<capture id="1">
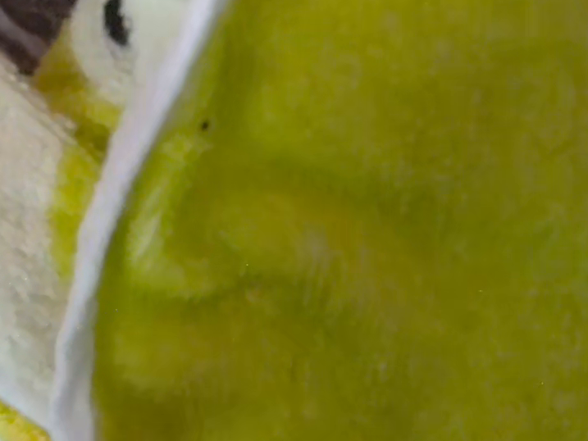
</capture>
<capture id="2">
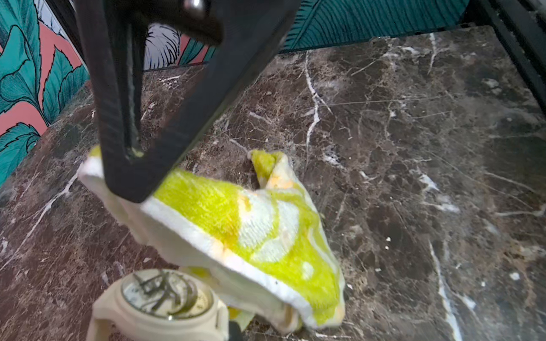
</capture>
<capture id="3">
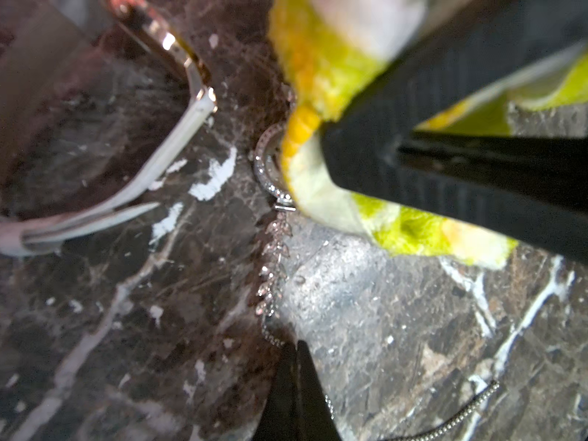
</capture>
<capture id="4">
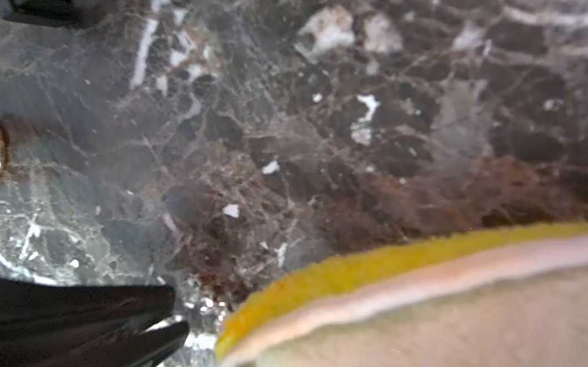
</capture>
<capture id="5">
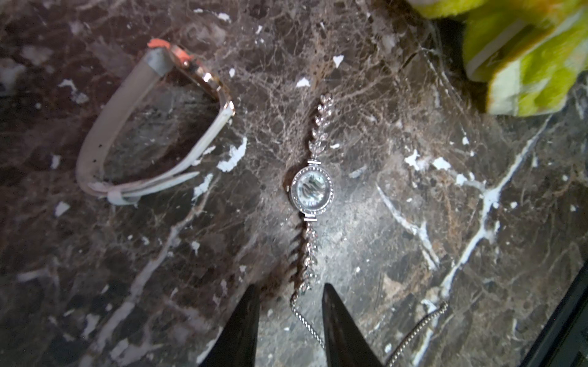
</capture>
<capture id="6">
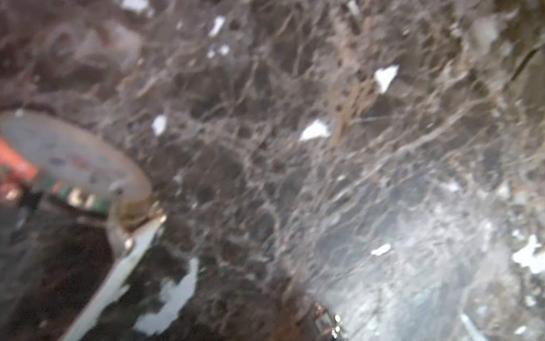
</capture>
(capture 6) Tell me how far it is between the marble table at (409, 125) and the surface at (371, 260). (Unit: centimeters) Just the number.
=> 4
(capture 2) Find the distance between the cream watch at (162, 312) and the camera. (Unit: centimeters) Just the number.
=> 8
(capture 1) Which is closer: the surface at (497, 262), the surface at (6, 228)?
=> surface at (6, 228)
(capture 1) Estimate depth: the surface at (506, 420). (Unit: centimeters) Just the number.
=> 10
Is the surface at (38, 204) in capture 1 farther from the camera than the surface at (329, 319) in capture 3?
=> nope
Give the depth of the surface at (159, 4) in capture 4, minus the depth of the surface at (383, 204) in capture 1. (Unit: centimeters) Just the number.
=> 4
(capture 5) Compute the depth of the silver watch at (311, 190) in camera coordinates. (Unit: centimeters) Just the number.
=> 12
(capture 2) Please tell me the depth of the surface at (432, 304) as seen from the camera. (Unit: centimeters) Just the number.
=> 24
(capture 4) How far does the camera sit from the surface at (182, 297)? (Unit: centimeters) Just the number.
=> 14
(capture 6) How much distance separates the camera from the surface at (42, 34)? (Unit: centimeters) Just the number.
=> 10
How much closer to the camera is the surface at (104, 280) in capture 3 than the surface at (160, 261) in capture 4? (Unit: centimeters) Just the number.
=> 6
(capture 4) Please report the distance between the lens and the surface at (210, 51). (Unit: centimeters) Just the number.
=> 12
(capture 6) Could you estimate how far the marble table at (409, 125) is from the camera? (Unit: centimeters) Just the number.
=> 11
